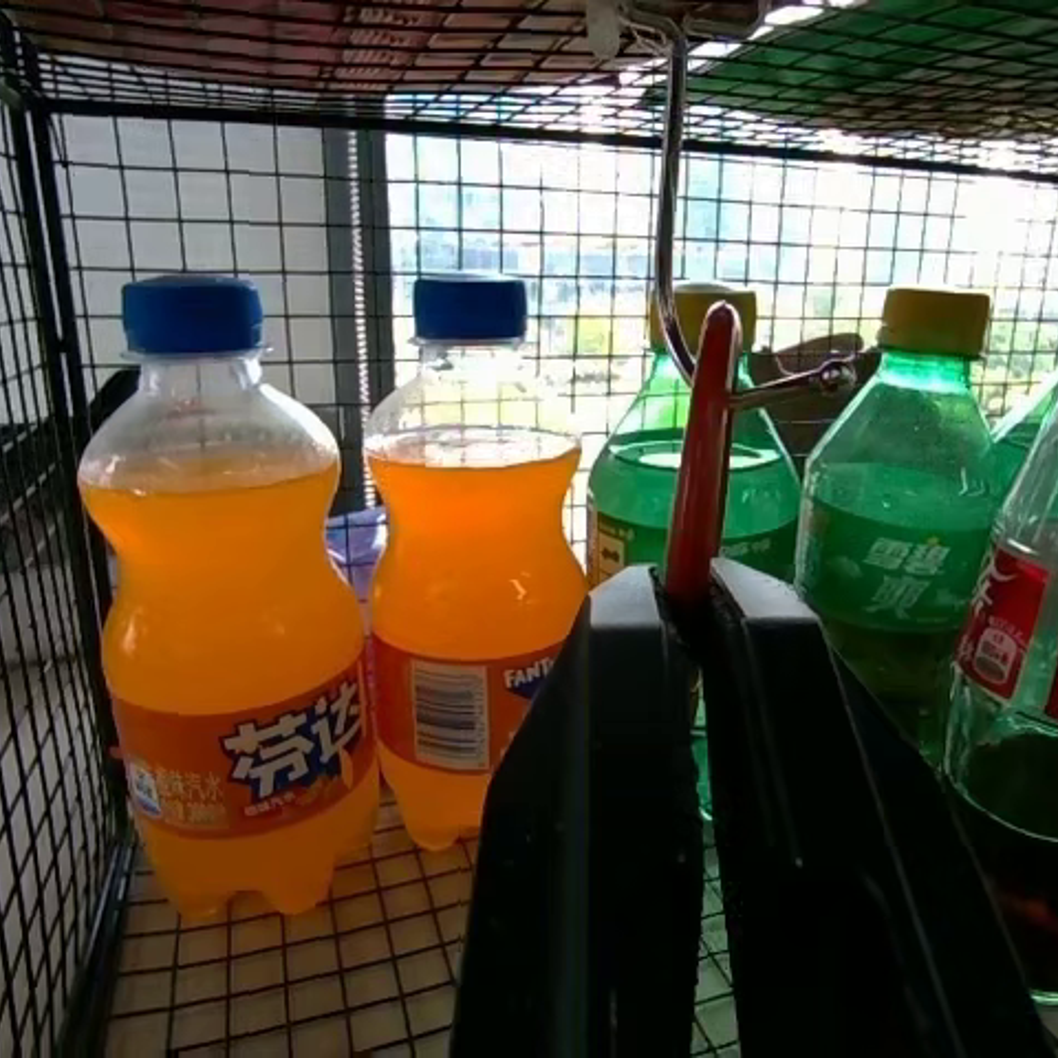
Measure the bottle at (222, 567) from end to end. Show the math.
True size ≈ 15.4 cm
Opposite edges: (183, 276), (266, 896)
Apparent size = √((266 − 183)² + (896 − 276)²) = 626 px
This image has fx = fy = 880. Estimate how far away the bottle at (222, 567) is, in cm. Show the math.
Depth = focal length × true size / apparent size = 880 × 15.4 / 626 = 21.6 cm
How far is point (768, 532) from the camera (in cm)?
23.9
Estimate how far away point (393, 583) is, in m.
0.235
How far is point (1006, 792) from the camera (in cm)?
21.1
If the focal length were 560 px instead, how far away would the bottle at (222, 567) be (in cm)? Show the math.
Depth = focal length × true size / apparent size = 560 × 15.4 / 626 = 13.8 cm
